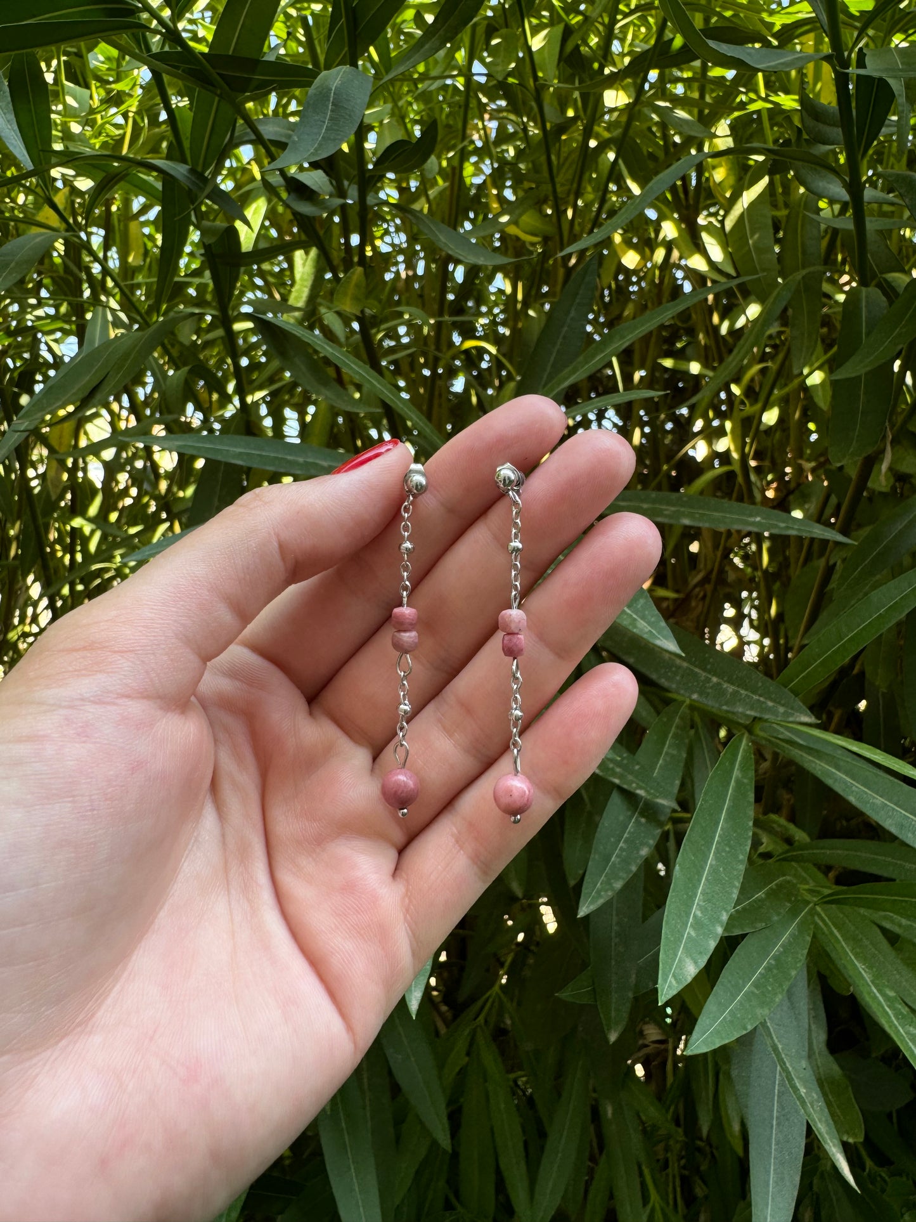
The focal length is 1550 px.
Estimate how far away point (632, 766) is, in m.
0.29
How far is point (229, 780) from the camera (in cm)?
29.2
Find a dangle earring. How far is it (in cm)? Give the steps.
Pixel: (513, 648)
Edge pixels: (511, 465), (516, 821)
Apparent size = √((516 − 511)² + (821 − 465)²) = 356 px
True size ≈ 6.5 cm
Depth = focal length × true size / apparent size = 1550 × 6.5 / 356 = 28.3 cm
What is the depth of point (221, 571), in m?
0.27
